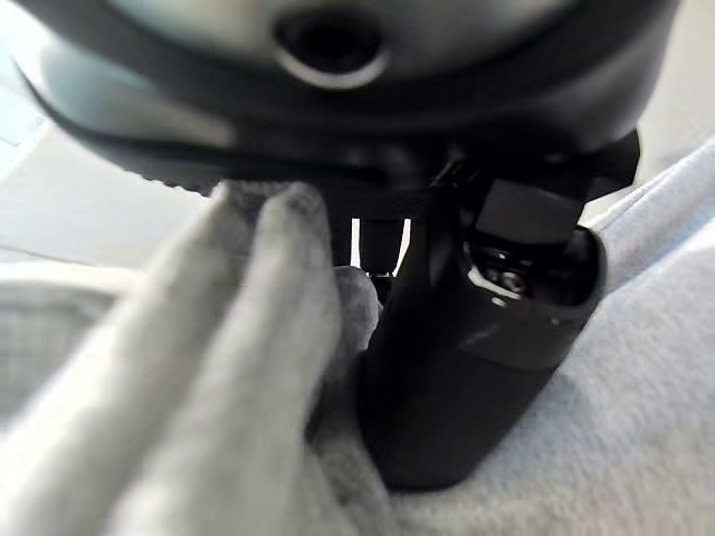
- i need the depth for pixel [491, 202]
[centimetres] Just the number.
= 6.0
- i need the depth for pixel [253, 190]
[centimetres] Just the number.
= 7.2
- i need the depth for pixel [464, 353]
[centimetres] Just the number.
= 6.4
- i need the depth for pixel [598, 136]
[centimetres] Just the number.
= 5.6
